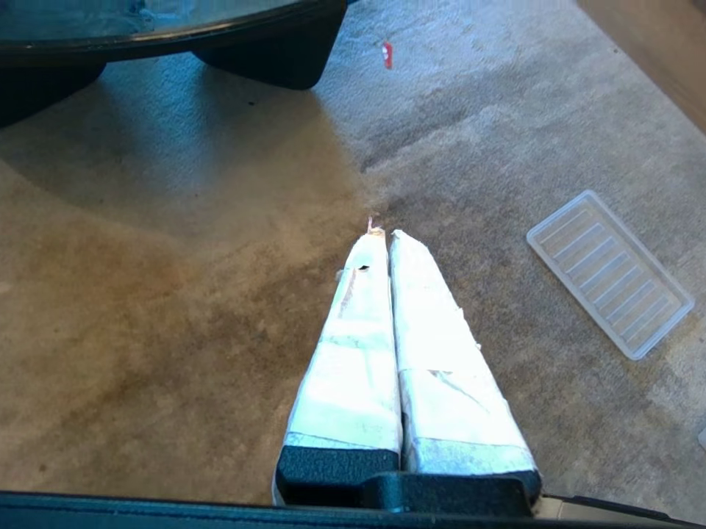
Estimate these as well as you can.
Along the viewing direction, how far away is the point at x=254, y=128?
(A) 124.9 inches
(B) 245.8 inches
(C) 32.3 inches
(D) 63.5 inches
(C) 32.3 inches

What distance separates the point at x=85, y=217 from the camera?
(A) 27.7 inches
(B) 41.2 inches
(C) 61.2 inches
(A) 27.7 inches

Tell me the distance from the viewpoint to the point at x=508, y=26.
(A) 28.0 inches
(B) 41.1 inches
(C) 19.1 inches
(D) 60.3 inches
(B) 41.1 inches

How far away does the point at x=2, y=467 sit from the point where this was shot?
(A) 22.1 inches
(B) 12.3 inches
(A) 22.1 inches

